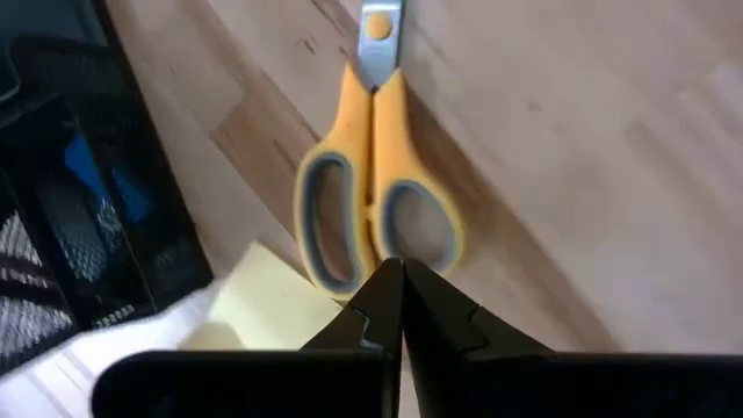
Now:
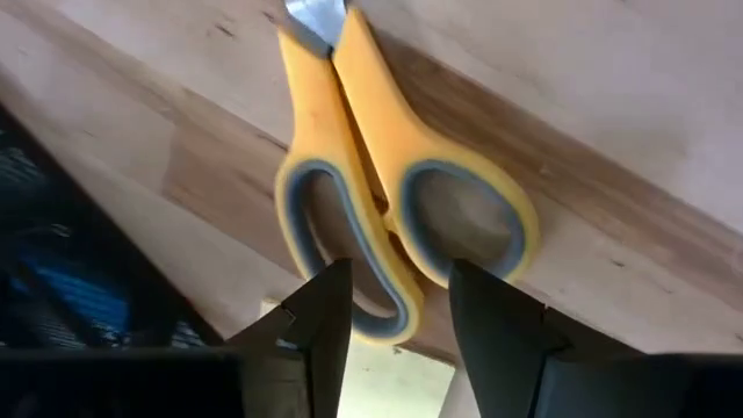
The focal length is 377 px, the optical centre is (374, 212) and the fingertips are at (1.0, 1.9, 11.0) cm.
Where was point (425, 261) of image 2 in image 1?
[386, 248]
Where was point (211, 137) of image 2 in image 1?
[267, 111]
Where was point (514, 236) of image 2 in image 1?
[448, 250]
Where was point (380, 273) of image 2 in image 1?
[351, 248]
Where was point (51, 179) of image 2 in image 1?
[127, 94]
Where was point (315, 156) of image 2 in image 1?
[338, 151]
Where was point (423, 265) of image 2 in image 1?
[383, 250]
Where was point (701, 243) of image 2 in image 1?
[560, 294]
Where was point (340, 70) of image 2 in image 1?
[376, 104]
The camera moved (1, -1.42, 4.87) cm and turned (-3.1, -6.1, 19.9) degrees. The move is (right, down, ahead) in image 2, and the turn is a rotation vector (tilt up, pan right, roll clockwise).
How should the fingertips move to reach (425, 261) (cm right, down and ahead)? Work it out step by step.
Match in image 1: (386, 248)
Lens distortion: small
With the camera's turn undone = (386, 248) rotated by (3.1, 6.1, -19.9) degrees = (434, 215)
Disparity in y = 215 − 261 = -46 px
Pixels from centre = 215 − 212 = 3 px
Depth = (focal length × move down − pixels from centre × move ahead) ÷ disparity = (377 × (-1.42) − 3 × 4.87) ÷ (-46) = (-535.34 − 14.61) ÷ (-46) = -549.95 ÷ (-46) = 12.0 cm
Right of the camera = (x − centre x) × depth ÷ focal length = (425 − 374) × 12.0 ÷ 377 = 1.6 cm
Down from the camera = (y − centre y) × depth ÷ focal length = (261 − 212) × 12.0 ÷ 377 = 1.6 cm
From the fingertips = (right, down, depth) − fingertips = (1.6, 1.6, 12.0) − (1.0, 1.9, 11.0) = (0.6, -0.3, 1.0) cm
Is that point where the fingertips would close? maybe
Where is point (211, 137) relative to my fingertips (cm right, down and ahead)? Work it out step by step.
Match in image 1: (267, 111)
Lens distortion: small
With the camera's turn undone = (267, 111) rotated by (3.1, 6.1, -19.9) degrees = (277, 128)
Disparity in x = 277 − 211 = 66 px
Pixels from centre = 277 − 374 = -97 px
Depth = (focal length × move right − pixels from centre × move ahead) ÷ disparity = (377 × 1 − (-97) × 4.87) ÷ 66 = (377 − (-472.39)) ÷ 66 = 849.39 ÷ 66 = 12.9 cm
Right of the camera = (x − centre x) × depth ÷ focal length = (211 − 374) × 12.9 ÷ 377 = -5.6 cm
Down from the camera = (y − centre y) × depth ÷ focal length = (137 − 212) × 12.9 ÷ 377 = -2.6 cm
From the fingertips = (right, down, depth) − fingertips = (-5.6, -2.6, 12.9) − (1.0, 1.9, 11.0) = (-6.6, -4.5, 1.9) cm
Is that point where the fingertips would close? no
